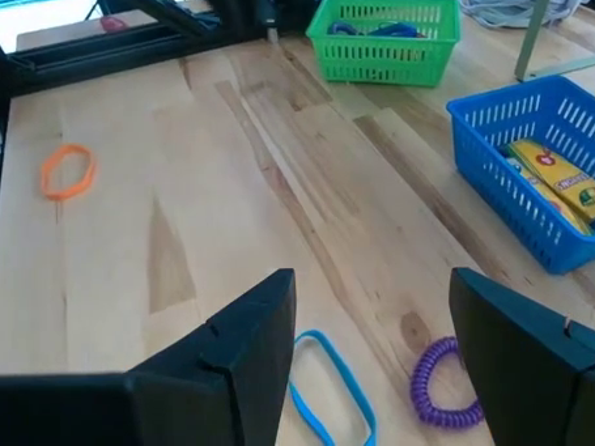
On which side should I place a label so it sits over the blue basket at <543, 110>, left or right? right
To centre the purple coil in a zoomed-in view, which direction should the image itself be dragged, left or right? left
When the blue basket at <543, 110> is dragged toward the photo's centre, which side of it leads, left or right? left
